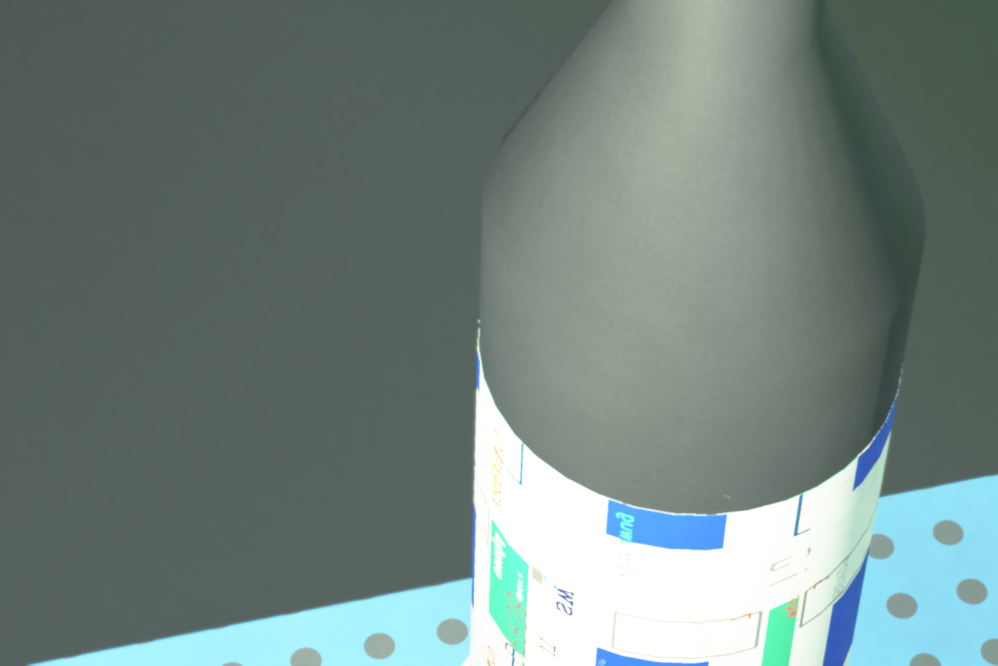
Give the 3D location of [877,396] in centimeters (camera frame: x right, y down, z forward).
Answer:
(6.5, 1.1, 59.5)

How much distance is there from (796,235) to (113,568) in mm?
1396

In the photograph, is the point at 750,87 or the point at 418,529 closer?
the point at 750,87

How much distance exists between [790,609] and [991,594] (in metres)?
0.43

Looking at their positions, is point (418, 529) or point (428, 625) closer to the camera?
point (428, 625)

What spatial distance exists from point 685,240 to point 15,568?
140.4cm

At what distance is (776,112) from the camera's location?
0.55 m

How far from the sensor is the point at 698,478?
58.8 centimetres

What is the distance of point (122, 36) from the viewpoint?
2.17m

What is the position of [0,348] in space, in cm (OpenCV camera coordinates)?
(-29.1, 0.9, 201.6)

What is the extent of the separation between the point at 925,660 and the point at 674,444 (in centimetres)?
46.5

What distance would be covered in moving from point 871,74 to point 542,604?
5.125 feet

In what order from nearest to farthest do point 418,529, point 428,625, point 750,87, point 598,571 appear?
1. point 750,87
2. point 598,571
3. point 428,625
4. point 418,529

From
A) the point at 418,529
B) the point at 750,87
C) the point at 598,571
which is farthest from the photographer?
the point at 418,529

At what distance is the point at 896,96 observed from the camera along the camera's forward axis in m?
2.15

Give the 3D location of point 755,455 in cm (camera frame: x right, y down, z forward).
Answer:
(4.3, 2.1, 58.4)

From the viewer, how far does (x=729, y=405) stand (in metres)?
0.57

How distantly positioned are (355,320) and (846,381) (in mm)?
1462

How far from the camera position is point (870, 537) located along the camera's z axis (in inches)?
25.44

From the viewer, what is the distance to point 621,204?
1.827 ft

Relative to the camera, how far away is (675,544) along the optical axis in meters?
0.60

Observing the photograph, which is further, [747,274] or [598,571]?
[598,571]

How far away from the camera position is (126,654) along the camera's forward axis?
3.359ft
